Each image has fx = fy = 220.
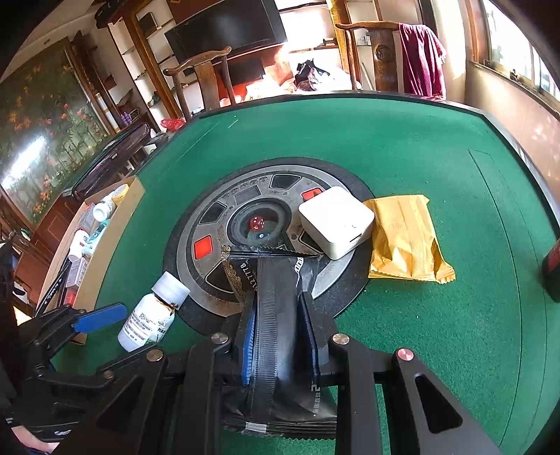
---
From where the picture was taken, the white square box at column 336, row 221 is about 157 mm away.
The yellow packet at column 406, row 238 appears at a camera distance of 129 mm.
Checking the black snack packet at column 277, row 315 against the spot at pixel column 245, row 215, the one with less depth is the black snack packet at column 277, row 315.
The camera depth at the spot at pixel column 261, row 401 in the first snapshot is 73 mm.
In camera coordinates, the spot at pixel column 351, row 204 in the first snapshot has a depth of 162 mm.
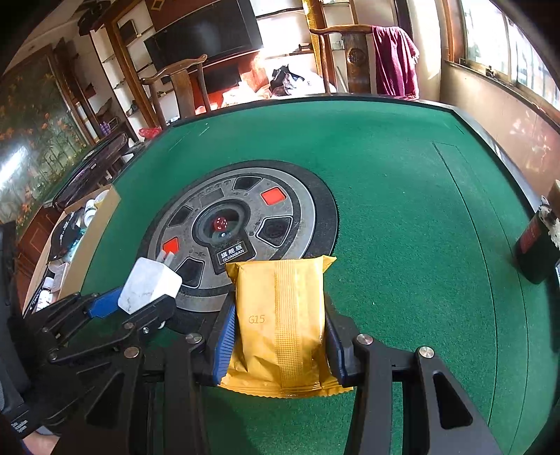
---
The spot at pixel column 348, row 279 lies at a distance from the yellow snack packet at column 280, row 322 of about 77 mm.
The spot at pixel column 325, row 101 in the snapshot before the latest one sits 389 mm from the camera.
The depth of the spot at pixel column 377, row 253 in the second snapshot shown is 158 mm.
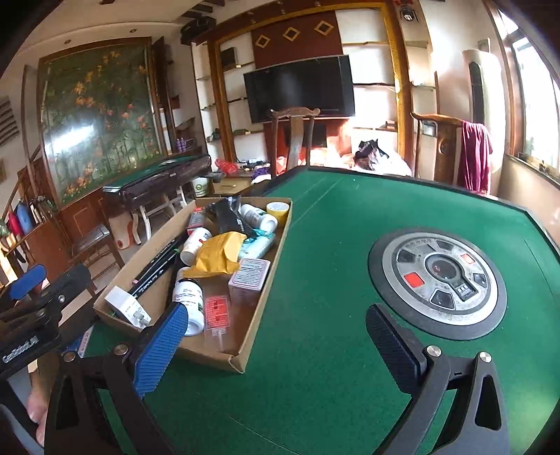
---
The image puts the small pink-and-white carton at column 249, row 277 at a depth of 215 mm.
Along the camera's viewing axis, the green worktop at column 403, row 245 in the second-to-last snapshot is 156 mm out.
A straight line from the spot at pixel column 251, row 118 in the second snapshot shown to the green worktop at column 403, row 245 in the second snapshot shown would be 402 mm long.
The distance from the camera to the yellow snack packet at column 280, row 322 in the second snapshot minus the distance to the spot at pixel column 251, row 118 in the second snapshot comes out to -314 mm.
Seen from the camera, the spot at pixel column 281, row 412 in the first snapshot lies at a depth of 75 mm.
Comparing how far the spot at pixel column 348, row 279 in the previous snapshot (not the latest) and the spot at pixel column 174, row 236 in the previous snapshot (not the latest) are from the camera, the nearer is the spot at pixel column 348, row 279 in the previous snapshot (not the latest).
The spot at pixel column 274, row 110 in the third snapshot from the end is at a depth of 422 mm.
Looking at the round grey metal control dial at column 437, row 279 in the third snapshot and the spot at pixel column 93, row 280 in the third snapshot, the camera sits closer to the round grey metal control dial at column 437, row 279 in the third snapshot.
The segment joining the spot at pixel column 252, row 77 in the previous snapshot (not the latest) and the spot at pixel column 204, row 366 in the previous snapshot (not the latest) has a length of 2298 mm.
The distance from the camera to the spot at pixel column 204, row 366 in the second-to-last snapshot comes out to 65 mm.
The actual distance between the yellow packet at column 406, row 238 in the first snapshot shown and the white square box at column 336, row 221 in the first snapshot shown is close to 54 mm.
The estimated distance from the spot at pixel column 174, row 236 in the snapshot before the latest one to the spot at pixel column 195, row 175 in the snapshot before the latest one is 123 mm.
